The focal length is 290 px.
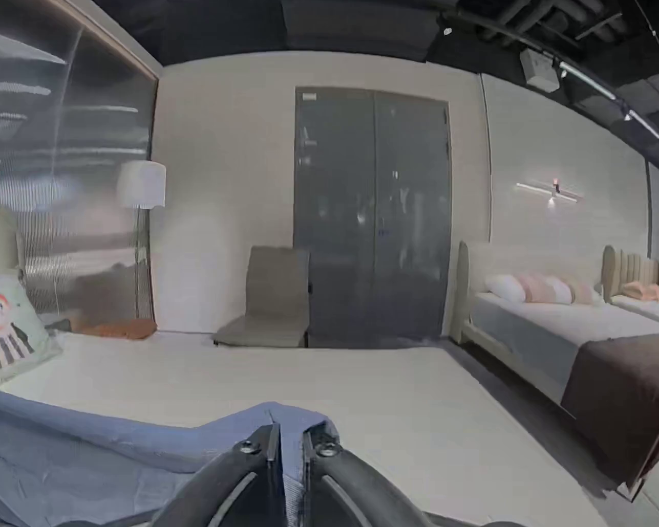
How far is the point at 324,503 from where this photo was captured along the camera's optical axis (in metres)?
0.065

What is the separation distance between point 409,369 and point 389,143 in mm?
2199

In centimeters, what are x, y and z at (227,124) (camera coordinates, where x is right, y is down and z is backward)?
(-88.2, -128.9, -237.0)

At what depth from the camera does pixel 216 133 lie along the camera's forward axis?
2.367 m

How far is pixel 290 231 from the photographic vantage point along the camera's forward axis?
2.488 meters

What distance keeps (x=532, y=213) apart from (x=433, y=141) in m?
1.282

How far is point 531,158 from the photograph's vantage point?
256.8 cm

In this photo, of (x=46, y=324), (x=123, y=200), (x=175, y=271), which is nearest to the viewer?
(x=46, y=324)

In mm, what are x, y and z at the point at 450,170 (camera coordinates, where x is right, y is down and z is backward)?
(1149, -896, -2559)

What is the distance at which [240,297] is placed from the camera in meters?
2.467

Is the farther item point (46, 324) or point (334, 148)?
point (334, 148)

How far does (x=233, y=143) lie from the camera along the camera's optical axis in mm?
2386

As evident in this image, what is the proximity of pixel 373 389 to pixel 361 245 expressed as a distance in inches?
75.03

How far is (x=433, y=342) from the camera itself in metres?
2.619

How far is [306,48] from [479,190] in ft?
6.921

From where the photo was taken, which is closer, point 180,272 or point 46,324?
point 46,324

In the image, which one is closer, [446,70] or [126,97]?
[126,97]

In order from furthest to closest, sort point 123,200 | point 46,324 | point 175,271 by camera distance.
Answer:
point 175,271 → point 123,200 → point 46,324

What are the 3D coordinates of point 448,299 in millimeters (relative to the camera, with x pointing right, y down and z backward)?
(1150, 320, -2661)

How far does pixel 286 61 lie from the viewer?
2.363m

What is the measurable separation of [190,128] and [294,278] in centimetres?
186.0

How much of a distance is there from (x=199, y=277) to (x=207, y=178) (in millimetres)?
889

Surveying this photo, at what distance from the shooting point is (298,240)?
8.200 feet
